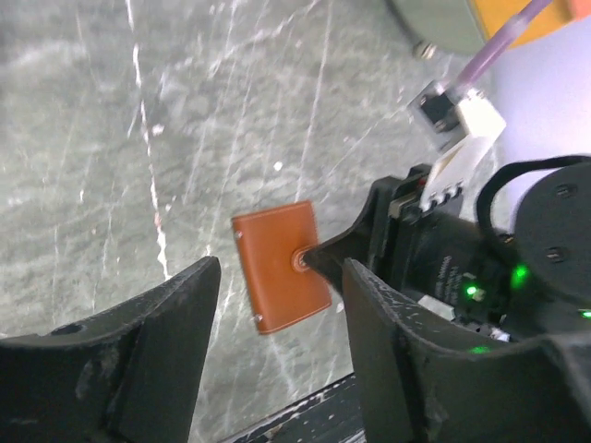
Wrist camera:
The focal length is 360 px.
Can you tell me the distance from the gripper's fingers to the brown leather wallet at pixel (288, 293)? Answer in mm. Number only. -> 177
